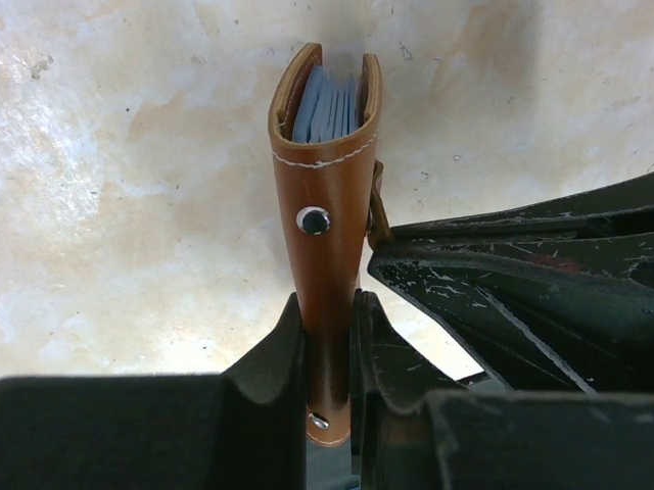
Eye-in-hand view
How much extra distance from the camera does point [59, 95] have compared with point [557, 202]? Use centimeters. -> 2.2 centimetres
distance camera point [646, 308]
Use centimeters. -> 9.7 centimetres
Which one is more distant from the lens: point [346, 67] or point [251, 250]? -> Point [251, 250]
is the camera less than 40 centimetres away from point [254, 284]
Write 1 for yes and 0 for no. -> 1
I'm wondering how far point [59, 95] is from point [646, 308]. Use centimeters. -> 17.0 centimetres
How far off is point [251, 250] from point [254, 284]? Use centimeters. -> 1.7 centimetres
